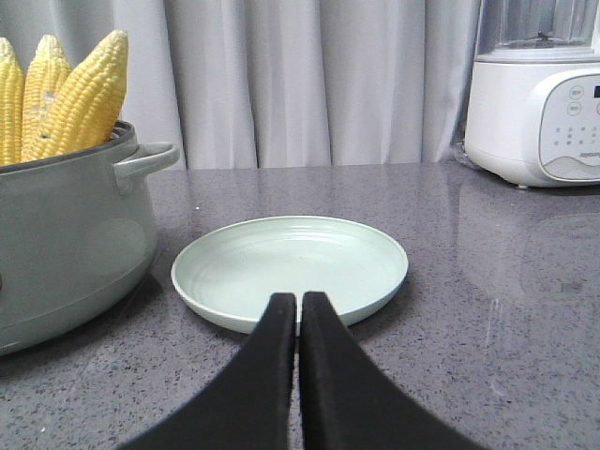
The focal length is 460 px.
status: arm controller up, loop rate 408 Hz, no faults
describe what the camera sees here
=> A shallow pale dish sits on a dark speckled countertop between a pot holding corn cobs and a white appliance with buttons, with a pale curtain-like backdrop behind.
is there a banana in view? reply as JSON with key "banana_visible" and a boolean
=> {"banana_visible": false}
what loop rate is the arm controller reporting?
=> 408 Hz
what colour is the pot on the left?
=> The pot is grey.
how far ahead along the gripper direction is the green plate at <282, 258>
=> 295 millimetres
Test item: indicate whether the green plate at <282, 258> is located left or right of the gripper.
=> left
